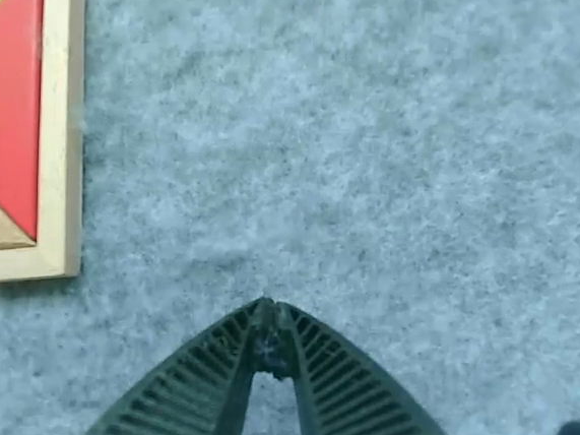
which nearer the spot at pixel (x=405, y=401) or the spot at pixel (x=30, y=205)	spot at pixel (x=405, y=401)
the spot at pixel (x=7, y=357) depth value (cm)	14.7
distance camera to the spot at pixel (x=407, y=319) (cm)	12.8
est. distance the spot at pixel (x=407, y=319) to the spot at pixel (x=323, y=164) (cm)	5.2
